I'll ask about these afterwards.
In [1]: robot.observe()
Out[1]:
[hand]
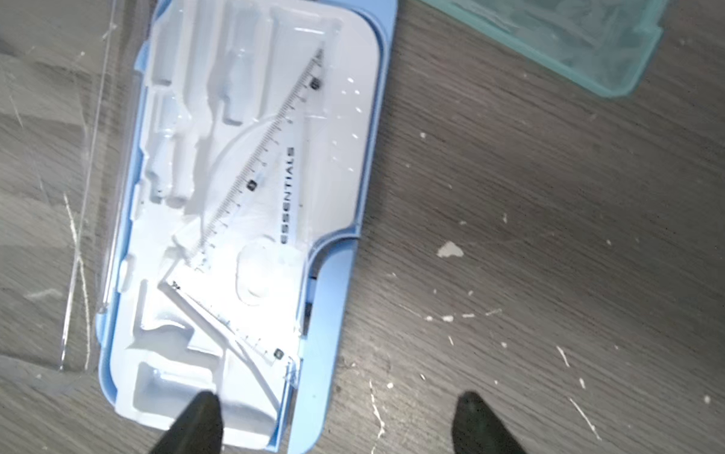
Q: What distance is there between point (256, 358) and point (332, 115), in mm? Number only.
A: 100
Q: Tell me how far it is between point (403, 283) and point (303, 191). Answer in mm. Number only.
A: 59
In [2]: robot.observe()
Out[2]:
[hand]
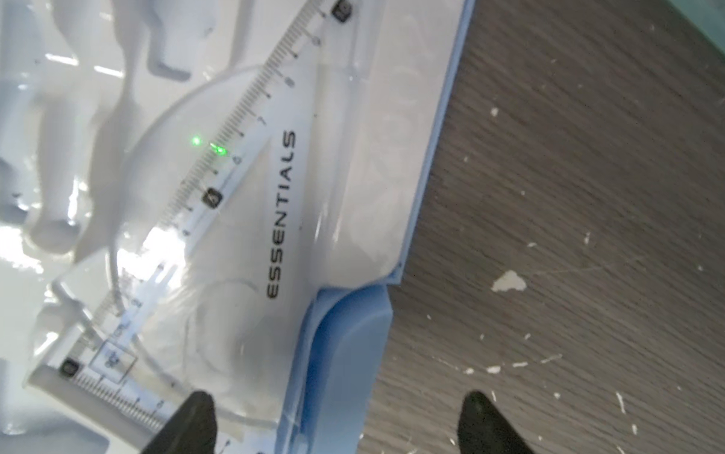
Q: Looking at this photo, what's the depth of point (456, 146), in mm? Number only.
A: 110
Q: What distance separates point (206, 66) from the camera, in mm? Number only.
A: 78
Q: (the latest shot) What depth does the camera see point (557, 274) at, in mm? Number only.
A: 128
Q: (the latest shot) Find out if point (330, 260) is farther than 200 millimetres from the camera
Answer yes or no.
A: no
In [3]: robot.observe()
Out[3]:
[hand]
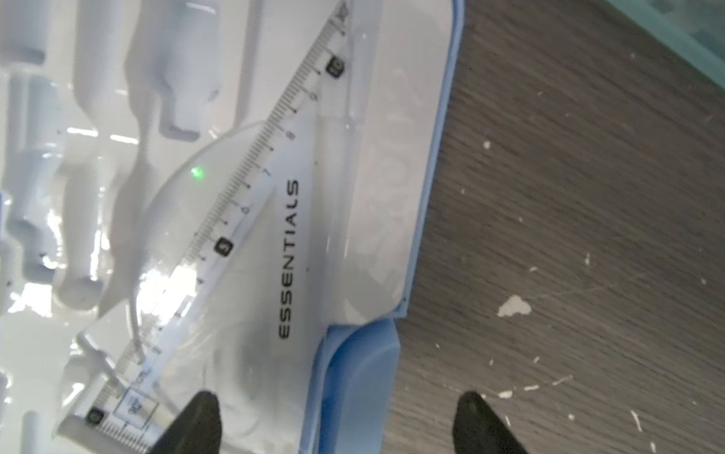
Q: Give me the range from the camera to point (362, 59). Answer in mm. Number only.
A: 86
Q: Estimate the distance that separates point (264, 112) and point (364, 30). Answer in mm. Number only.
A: 28
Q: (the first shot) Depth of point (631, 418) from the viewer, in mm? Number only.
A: 185
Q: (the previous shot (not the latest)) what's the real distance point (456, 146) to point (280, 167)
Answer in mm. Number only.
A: 50
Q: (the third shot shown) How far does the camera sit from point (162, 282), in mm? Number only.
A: 94
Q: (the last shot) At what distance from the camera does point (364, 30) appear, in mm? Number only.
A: 84
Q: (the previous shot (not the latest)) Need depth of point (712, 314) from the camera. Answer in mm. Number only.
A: 142
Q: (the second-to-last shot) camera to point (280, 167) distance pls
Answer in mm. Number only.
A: 87
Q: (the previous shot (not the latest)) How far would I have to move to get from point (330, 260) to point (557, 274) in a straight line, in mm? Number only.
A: 75
